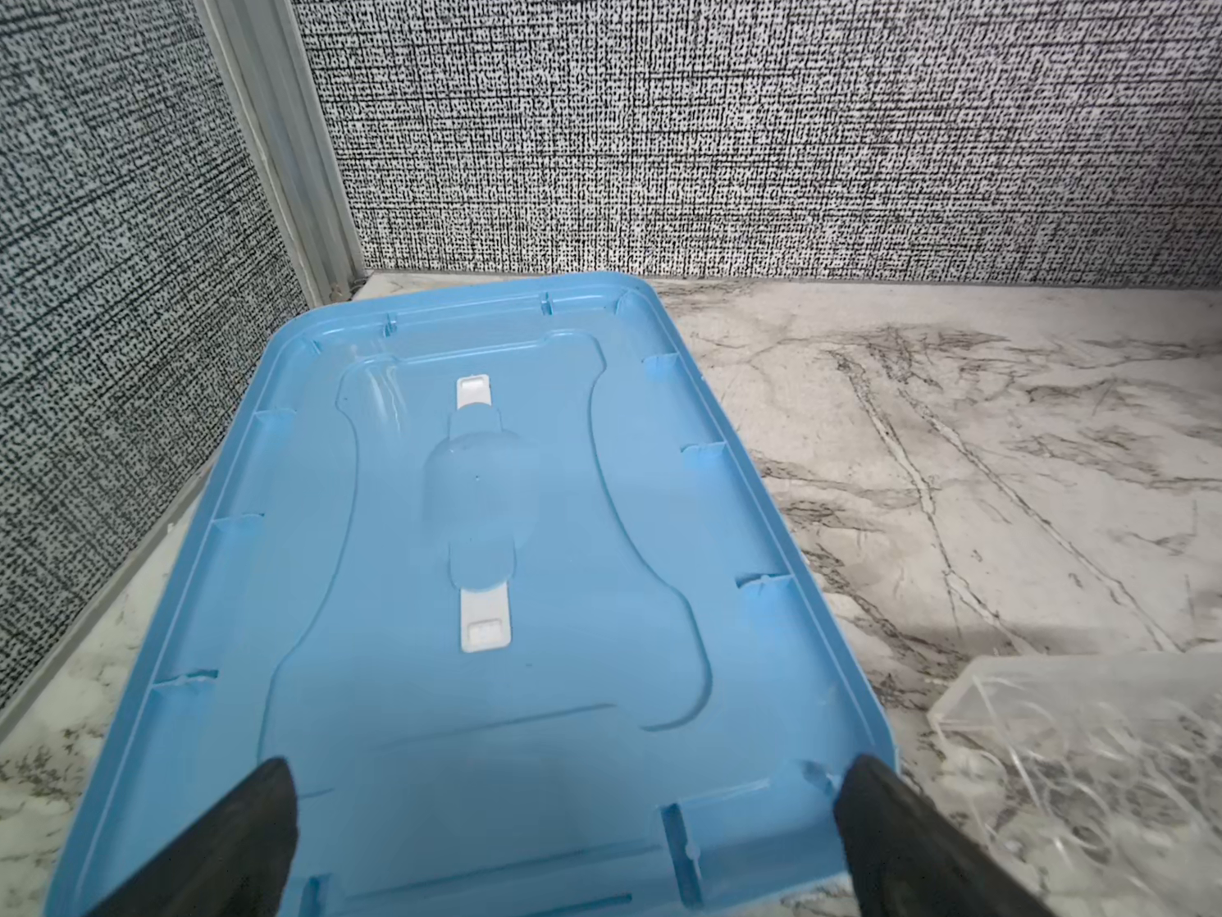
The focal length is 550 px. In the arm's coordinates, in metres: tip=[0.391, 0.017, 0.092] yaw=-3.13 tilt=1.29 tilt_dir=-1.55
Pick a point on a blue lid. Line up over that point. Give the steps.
Blue lid: at (492, 604)
Where the gripper would land: (571, 910)
Gap right in the picture ~ -0.028 m
Gap up in the picture ~ 0.092 m
Picture right, in the arm's axes = (cos(yaw), sin(yaw)) = (cos(-3.13), sin(-3.13)) = (-1.000, -0.012)
Picture up, in the arm's axes = (-sin(yaw), cos(yaw)) = (0.012, -1.000)
Move = gap right * picture right + gap up * picture up = -0.028 * (-1.000, -0.012) + 0.092 * (0.012, -1.000) = (0.029, -0.092) m
New position = tip + move = (0.391, 0.017) + (0.029, -0.092) = (0.420, -0.075) m
Distance to move = sqrt(0.029**2 + (-0.092)**2) = 0.096 m
Lined up already (within 0.02 m)? 0.096 >= 0.02, so no
